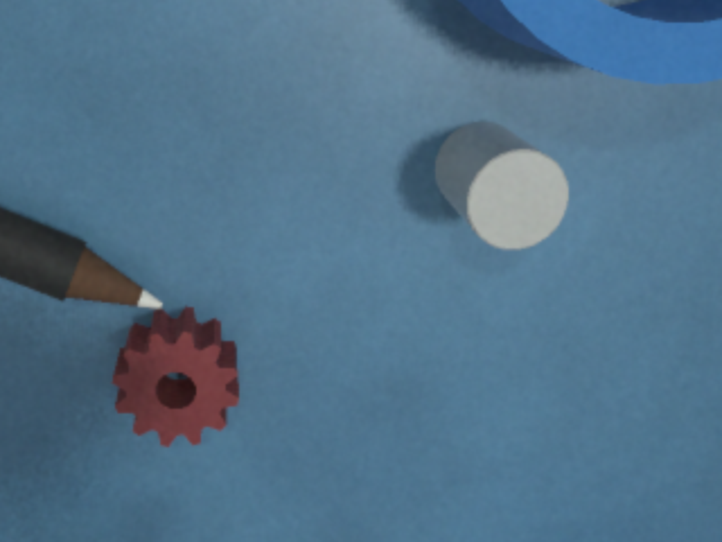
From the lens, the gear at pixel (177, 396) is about 10 inches away.
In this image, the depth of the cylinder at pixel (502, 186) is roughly 9 inches.
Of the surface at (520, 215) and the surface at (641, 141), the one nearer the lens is the surface at (520, 215).
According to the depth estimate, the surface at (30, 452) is 10 inches from the camera.
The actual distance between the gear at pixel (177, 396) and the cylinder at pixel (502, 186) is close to 4 inches.
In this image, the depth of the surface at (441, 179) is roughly 10 inches.
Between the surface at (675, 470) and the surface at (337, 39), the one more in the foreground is the surface at (337, 39).
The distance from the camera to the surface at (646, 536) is 12 inches.
